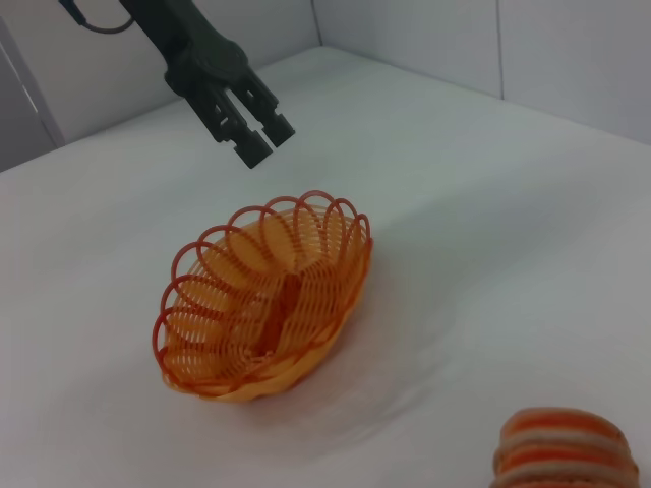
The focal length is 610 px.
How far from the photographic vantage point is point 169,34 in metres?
0.379

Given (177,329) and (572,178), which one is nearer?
(177,329)

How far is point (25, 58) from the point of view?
747 mm

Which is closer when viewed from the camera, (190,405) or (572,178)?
(190,405)

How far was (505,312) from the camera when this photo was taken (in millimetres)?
383

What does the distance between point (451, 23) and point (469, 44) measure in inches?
1.25

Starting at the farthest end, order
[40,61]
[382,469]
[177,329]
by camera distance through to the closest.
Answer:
1. [40,61]
2. [177,329]
3. [382,469]

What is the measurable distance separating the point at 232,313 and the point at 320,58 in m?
0.559

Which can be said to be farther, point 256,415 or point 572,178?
point 572,178

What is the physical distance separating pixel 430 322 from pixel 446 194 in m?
0.154

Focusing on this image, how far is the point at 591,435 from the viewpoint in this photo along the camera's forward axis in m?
0.261

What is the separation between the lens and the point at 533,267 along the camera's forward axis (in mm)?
411

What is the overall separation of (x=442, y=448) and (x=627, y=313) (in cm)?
13.9

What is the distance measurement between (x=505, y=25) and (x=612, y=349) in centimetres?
35.2

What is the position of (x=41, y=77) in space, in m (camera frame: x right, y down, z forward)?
(-0.356, -0.206, 0.764)

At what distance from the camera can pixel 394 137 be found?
619 millimetres

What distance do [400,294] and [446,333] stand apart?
5.1cm

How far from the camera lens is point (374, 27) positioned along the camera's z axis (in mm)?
772

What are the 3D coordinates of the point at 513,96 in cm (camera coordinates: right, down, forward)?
(17.9, -14.8, 61.2)

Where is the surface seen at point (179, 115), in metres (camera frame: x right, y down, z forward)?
(-0.200, -0.171, 0.812)

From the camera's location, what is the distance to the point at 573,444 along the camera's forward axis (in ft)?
0.845

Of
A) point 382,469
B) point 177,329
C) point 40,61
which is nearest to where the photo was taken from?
point 382,469

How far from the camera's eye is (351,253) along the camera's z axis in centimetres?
43.8
